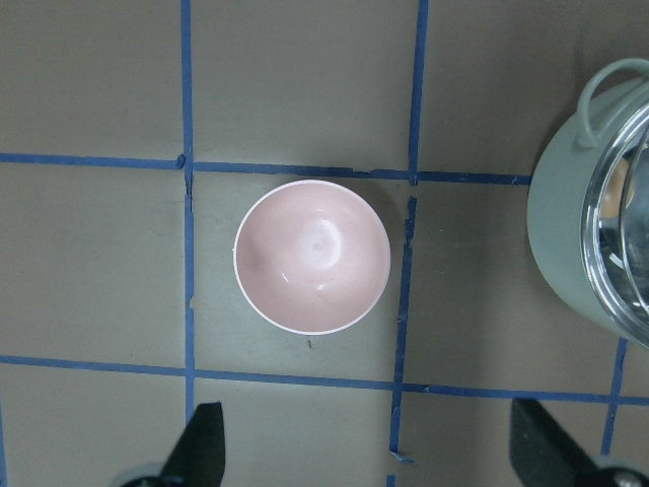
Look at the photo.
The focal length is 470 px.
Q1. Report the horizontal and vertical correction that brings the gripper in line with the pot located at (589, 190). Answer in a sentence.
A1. Move 19.3cm right and 7.8cm up.

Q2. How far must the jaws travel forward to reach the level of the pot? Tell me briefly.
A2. Close to 21.5cm.

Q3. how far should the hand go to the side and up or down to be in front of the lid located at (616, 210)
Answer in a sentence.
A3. Move the gripper 22.5cm right and 6.2cm up.

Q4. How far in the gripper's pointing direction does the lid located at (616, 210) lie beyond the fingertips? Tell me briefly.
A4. 23.2cm from the fingertips.

